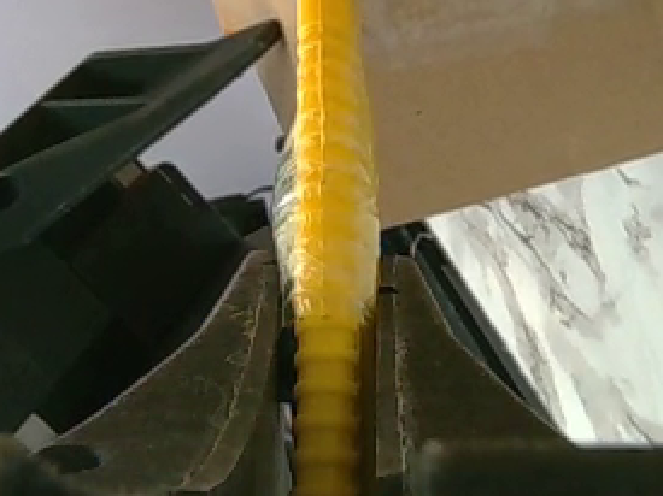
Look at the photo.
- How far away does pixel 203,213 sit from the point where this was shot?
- 315mm
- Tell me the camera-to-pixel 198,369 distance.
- 100mm
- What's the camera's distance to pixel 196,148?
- 942mm
